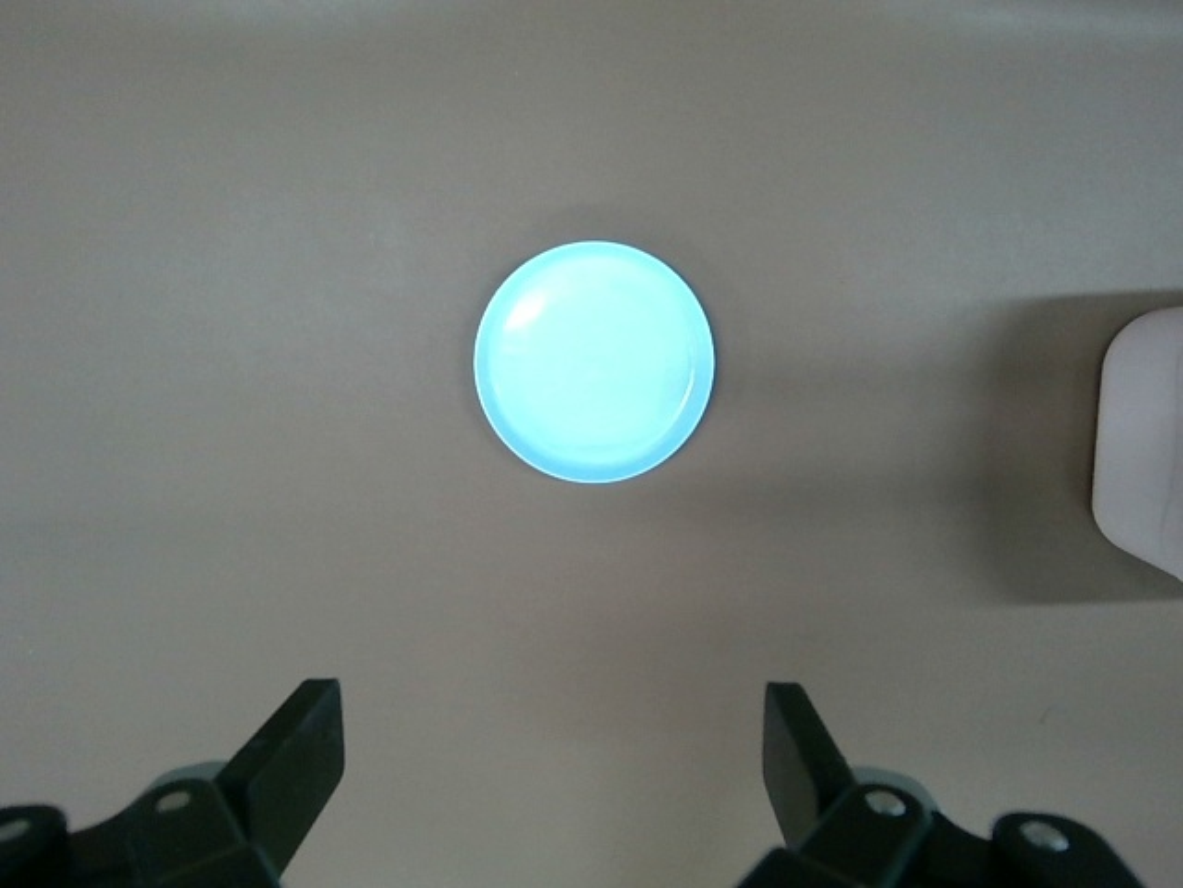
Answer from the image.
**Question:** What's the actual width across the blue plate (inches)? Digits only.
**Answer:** 7.4

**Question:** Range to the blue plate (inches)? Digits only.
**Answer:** 22.3

